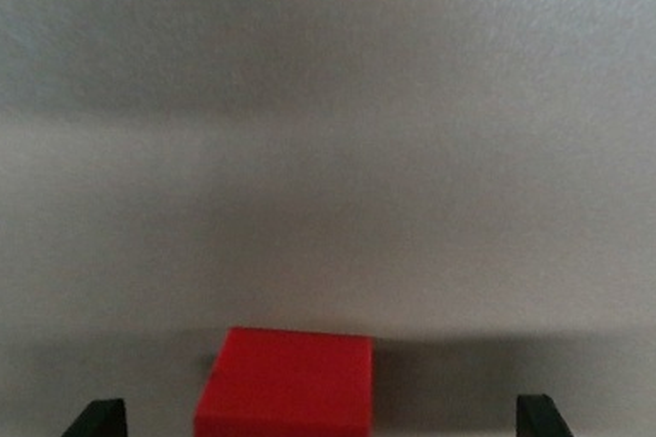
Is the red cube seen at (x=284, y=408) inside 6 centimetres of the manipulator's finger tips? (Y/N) Y
